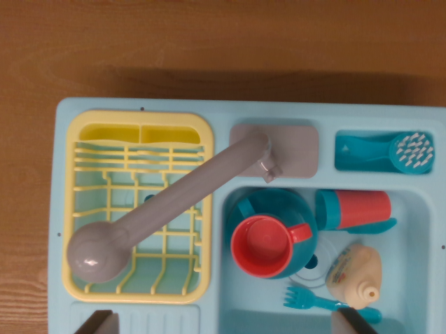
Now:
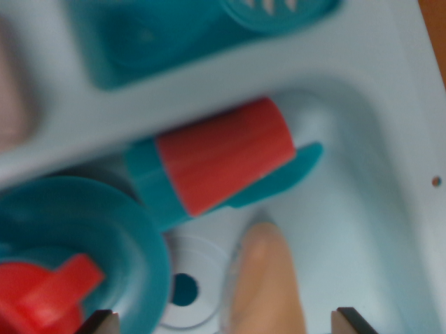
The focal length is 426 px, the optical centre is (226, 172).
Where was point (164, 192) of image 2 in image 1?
[335, 213]
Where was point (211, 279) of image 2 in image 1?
[325, 261]
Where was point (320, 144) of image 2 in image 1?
[396, 220]
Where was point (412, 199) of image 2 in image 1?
[433, 249]
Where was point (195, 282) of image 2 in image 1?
[317, 260]
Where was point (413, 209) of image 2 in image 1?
[432, 253]
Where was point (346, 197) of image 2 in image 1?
[400, 247]
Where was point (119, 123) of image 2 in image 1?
[338, 182]
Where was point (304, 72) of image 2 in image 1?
[409, 189]
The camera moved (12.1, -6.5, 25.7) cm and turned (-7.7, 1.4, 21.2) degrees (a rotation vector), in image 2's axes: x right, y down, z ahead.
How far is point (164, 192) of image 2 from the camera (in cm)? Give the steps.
In image 1: (335, 213)
Lens distortion: small
Corrected for the turn = (335, 213) rotated by (7.7, -1.4, -21.2) degrees = (321, 117)
Disparity in x = 321 - 164 = 157 px
Pixels from centre = 321 - 226 = 95 px
Depth = (focal length · move right - pixels from centre · move ahead) / disparity = (426 · 12.1 - 95 · 25.7) / 157 = (5154.6 - 2441.5) / 157 = 2713.1 / 157 = 17.3 cm
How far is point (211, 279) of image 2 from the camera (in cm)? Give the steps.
In image 1: (325, 261)
Lens distortion: small
Corrected for the turn = (325, 261) rotated by (7.7, -1.4, -21.2) degrees = (328, 165)
Disparity in x = 328 - 211 = 117 px
Pixels from centre = 328 - 226 = 102 px
Depth = (focal length · move right - pixels from centre · move ahead) / disparity = (426 · 12.1 - 102 · 25.7) / 117 = (5154.6 - 2621.4) / 117 = 2533.2 / 117 = 21.7 cm
